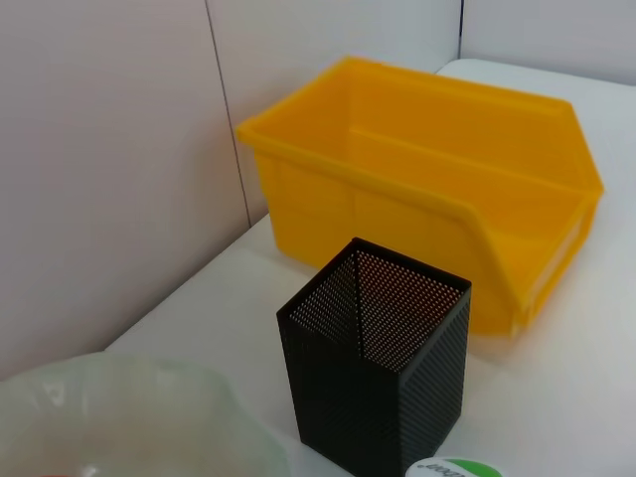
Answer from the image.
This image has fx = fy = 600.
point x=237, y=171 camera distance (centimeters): 51
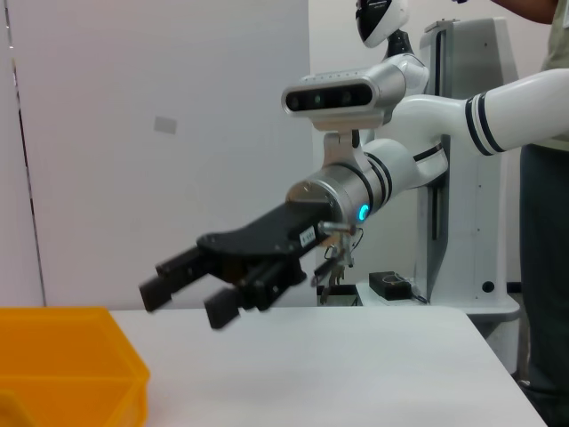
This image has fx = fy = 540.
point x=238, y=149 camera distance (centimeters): 76
